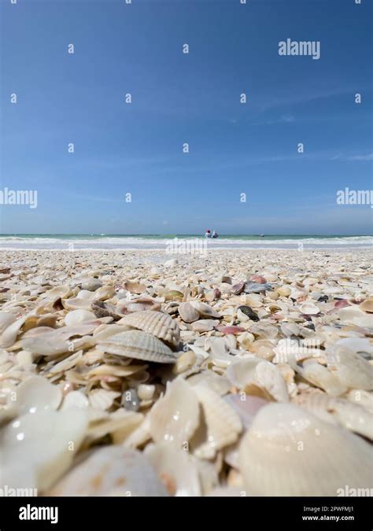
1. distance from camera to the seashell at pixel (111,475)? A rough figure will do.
10cm
